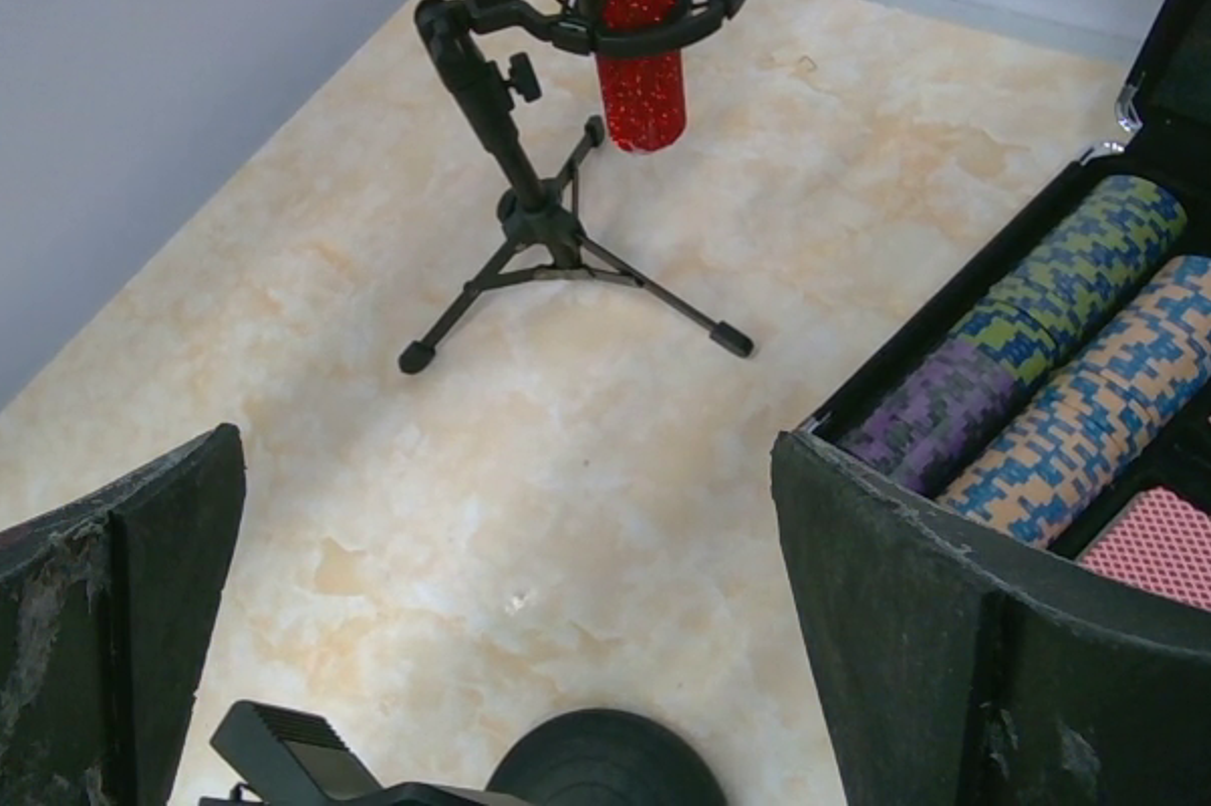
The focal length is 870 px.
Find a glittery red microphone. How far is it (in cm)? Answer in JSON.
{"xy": [633, 5], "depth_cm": 34.6}
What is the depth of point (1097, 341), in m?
0.343
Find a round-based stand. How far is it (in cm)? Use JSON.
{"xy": [597, 756], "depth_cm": 35.9}
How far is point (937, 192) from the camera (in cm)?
45.0
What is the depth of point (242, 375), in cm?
56.3
